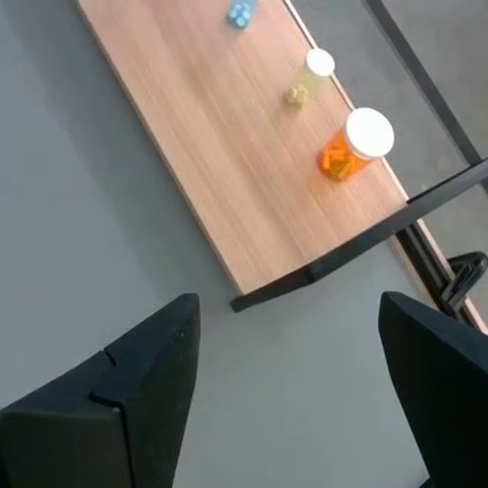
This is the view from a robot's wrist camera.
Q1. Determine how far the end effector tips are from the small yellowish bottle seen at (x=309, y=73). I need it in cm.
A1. 31.6cm

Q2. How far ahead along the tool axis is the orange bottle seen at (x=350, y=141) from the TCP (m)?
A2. 0.272m

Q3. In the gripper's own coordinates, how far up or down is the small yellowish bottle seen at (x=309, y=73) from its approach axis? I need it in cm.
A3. up 5.8cm

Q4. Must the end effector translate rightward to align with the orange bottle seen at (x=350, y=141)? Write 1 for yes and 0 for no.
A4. 1

